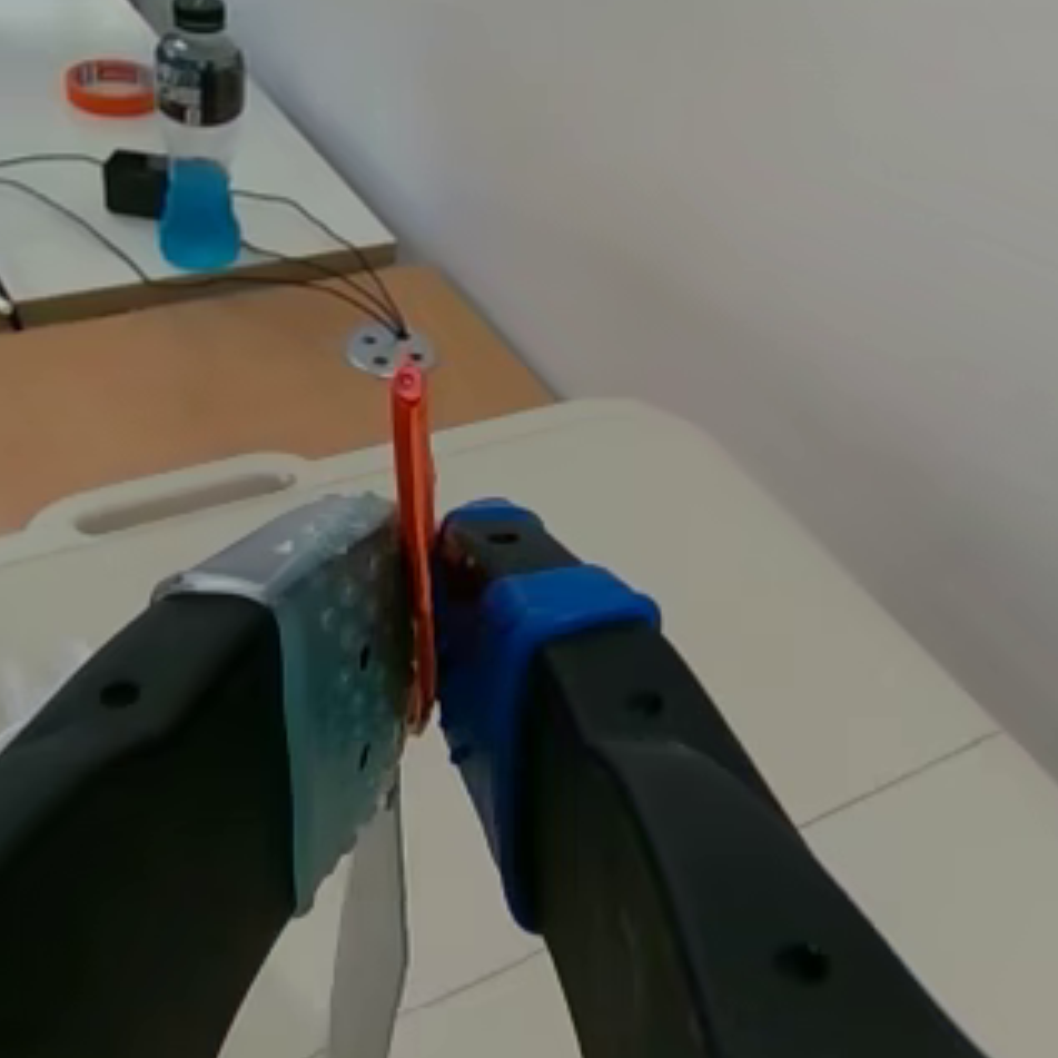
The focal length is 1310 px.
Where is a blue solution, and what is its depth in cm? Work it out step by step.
Position in the image: (198, 228)
Opposite edges: (200, 158), (200, 268)
Size in the image = 268 - 158 = 110 px
Physical size ≈ 9.2 cm
Distance from the camera = focal length · physical size / size in the image = 1310 · 9.2 / 110 = 109.6 cm
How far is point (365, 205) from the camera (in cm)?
127.2
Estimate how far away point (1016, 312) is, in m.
0.70
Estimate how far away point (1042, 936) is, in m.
0.51
